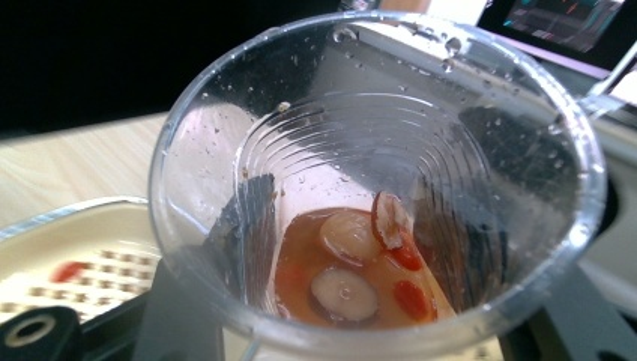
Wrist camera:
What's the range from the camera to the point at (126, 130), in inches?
19.6 in or so.
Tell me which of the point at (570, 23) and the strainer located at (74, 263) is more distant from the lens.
I think the point at (570, 23).
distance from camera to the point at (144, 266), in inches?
8.1 in from the camera.
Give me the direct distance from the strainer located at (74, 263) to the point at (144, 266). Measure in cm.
roughly 3.9 cm
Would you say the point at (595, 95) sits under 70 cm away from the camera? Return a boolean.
False
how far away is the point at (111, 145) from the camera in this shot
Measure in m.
The point at (111, 145) sits about 0.462 m away.
